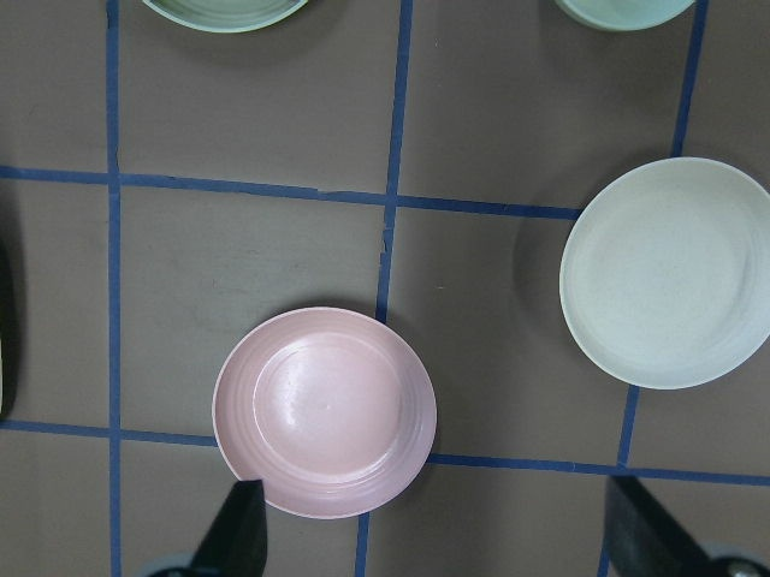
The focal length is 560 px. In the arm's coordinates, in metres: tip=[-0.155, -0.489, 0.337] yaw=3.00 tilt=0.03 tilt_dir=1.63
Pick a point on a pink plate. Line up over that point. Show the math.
Pink plate: pixel (325, 405)
Going straight down, the gripper lands at: (402, 299)
Gap right in the picture ≈ -0.074 m
Gap up in the picture ≈ -0.099 m
Picture right, in the arm's axes = (cos(yaw), sin(yaw)) = (cos(3.00), sin(3.00)) = (-0.990, 0.141)
Picture up, in the arm's axes = (-sin(yaw), cos(yaw)) = (-0.141, -0.990)
Move = gap right · picture right + gap up · picture up = -0.074 · (-0.990, 0.141) + (-0.099) · (-0.141, -0.990) = (0.087, 0.088) m
New position = tip + move = (-0.155, -0.489) + (0.087, 0.088) = (-0.068, -0.401) m
Length of the move = √(0.087² + 0.088²) = 0.124 m
Already lined up (within 0.02 m)? 0.124 ≥ 0.02, so no
